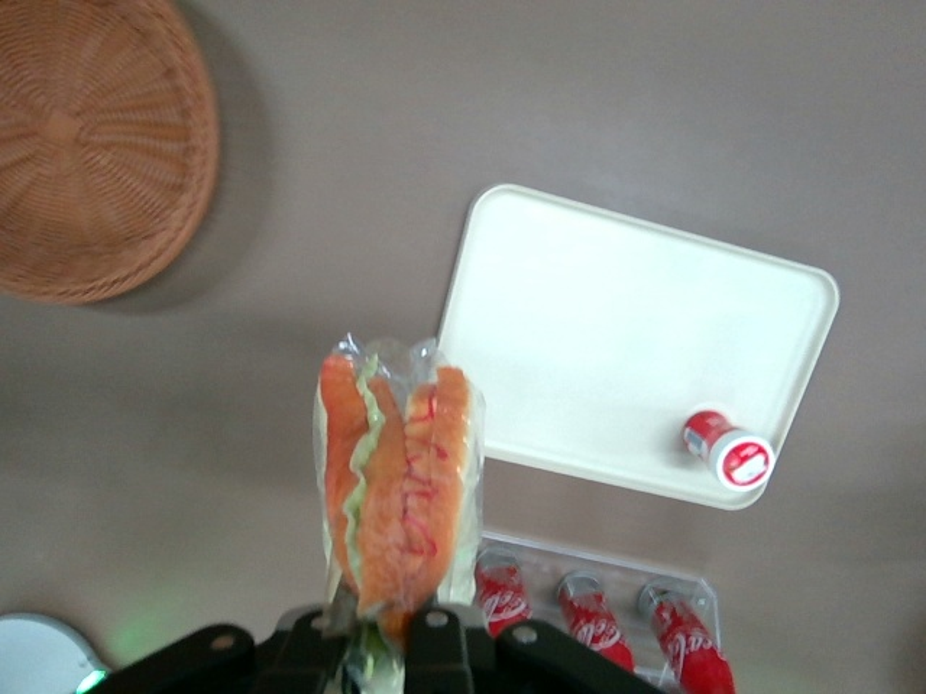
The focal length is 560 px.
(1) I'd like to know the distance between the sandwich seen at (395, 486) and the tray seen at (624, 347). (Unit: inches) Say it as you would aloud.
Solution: eighteen inches
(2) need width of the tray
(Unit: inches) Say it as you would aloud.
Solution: eleven inches
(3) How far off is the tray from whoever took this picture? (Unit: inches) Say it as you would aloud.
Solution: twenty-two inches
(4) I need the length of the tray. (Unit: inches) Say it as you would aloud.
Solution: fifteen inches
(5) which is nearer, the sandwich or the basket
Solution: the sandwich
